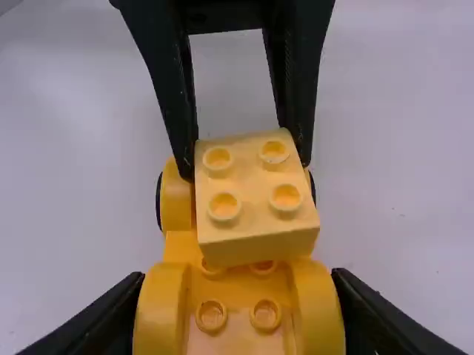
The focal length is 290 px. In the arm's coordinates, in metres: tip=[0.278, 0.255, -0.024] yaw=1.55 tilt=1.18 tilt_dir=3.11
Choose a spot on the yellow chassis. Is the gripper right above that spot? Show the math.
Yellow chassis: pixel (238, 299)
Going straight down, the gripper lands at: (240, 287)
Error right in the image ≈ -0.001 m
Error up in the image ≈ -0.006 m
Image right, in the arm's axes = (cos(yaw), sin(yaw)) = (cos(1.55), sin(1.55)) = (0.021, 1.000)
Image up, in the arm's axes = (-sin(yaw), cos(yaw)) = (-1.000, 0.021)
Move = error right · image right + error up · image up = -0.001 · (0.021, 1.000) + (-0.006) · (-1.000, 0.021) = (0.006, -0.001) m
New position = tip + move = (0.278, 0.255) + (0.006, -0.001) = (0.284, 0.254) m
Distance to move = √(0.006² + (-0.001)²) = 0.006 m
Lined up (within 0.02 m)? 0.006 < 0.02, so yes
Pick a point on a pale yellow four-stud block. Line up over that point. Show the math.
Pale yellow four-stud block: pixel (248, 177)
Going straight down, the gripper lands at: (240, 287)
Error right in the image ≈ 0.003 m
Error up in the image ≈ 0.021 m
Image right, in the arm's axes = (cos(yaw), sin(yaw)) = (cos(1.55), sin(1.55)) = (0.021, 1.000)
Image up, in the arm's axes = (-sin(yaw), cos(yaw)) = (-1.000, 0.021)
Move = error right · image right + error up · image up = 0.003 · (0.021, 1.000) + 0.021 · (-1.000, 0.021) = (-0.021, 0.003) m
New position = tip + move = (0.278, 0.255) + (-0.021, 0.003) = (0.257, 0.258) m
Distance to move = √((-0.021)² + 0.003²) = 0.021 m
Lined up before the move (within 0.02 m)? 0.021 ≥ 0.02, so no
